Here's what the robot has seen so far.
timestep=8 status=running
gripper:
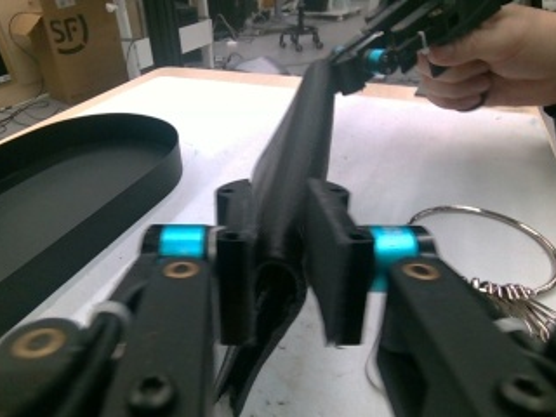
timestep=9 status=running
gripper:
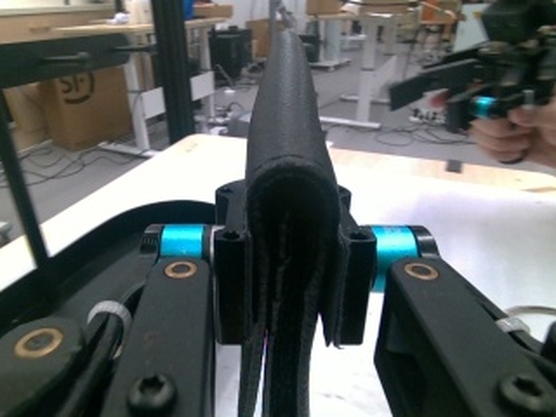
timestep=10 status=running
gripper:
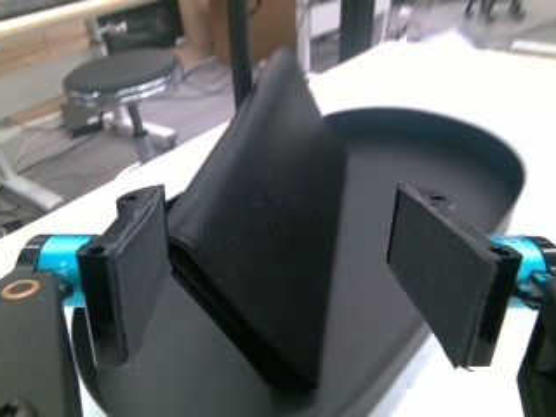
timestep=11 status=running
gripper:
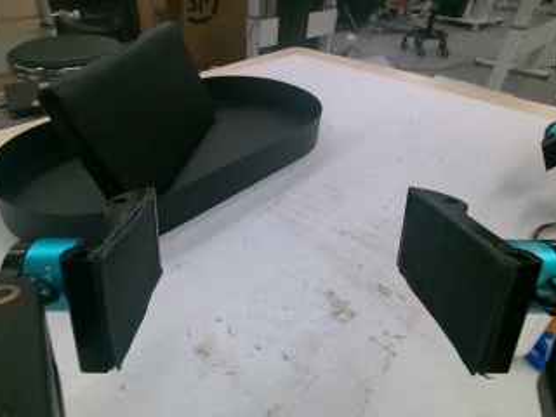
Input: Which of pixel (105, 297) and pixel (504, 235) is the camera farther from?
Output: pixel (504, 235)
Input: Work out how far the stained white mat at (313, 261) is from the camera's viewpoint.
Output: 23.3 centimetres
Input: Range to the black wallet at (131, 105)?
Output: 25.6 centimetres
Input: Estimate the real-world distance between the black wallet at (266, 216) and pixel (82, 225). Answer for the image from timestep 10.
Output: 19.0 centimetres
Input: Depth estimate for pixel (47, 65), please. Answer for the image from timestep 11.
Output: 90.4 centimetres
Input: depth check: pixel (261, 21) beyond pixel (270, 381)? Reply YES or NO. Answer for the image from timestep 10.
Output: YES
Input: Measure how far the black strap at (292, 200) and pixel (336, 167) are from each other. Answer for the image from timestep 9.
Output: 46.7 centimetres
